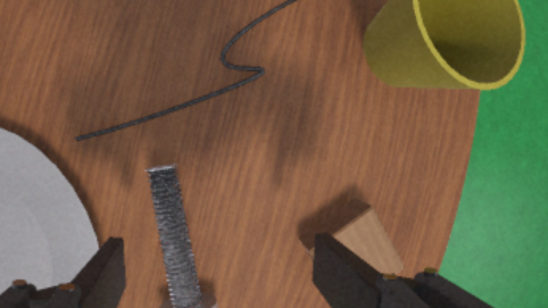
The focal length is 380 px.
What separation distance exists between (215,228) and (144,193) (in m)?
0.053

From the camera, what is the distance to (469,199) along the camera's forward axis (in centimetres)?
130.1

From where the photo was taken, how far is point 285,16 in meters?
0.246

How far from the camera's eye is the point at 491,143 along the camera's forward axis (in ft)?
4.297

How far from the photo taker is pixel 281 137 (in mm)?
249

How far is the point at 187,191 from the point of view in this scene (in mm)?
240

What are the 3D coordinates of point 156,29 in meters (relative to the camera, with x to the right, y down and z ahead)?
(-0.076, -0.083, 0.232)

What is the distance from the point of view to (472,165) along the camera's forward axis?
1297 millimetres

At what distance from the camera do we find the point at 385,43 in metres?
0.212

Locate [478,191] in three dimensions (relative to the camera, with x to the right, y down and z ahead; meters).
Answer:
(0.792, 0.141, 1.308)

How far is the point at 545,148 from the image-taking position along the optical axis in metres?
1.368

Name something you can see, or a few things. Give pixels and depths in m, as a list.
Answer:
- block [358,236]: 0.226 m
- bolt [178,259]: 0.216 m
- cup [454,22]: 0.224 m
